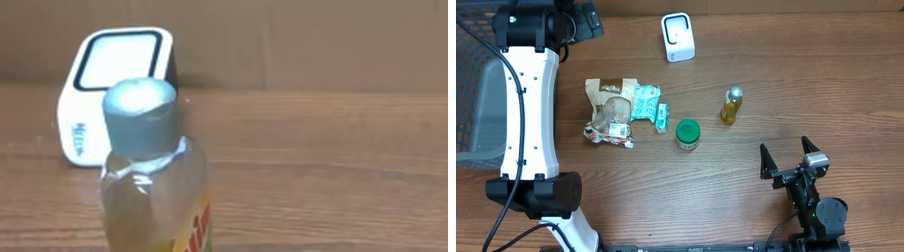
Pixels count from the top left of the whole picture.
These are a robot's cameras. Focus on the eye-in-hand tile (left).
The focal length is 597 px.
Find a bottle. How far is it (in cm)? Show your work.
Position in the image: (166, 251)
Edges: (110, 251), (212, 237)
Size in pixels = sqrt((212 - 110)**2 + (251 - 237)**2) = 103 px
True size ~ 4.5 cm
Depth = focal length * true size / size in pixels = 597 * 4.5 / 103 = 26.1 cm
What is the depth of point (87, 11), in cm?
66.8
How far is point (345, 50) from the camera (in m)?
0.617
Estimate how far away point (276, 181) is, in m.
0.484
